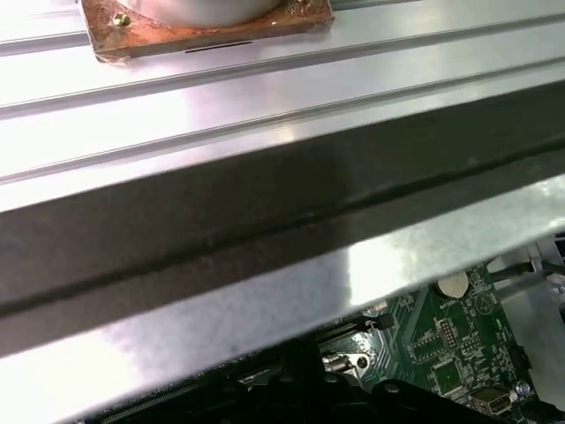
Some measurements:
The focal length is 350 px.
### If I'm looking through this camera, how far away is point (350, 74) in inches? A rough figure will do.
~10 inches

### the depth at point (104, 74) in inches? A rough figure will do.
~8 inches

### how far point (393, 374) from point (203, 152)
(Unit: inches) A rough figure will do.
~6 inches

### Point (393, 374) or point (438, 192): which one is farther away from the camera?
point (393, 374)

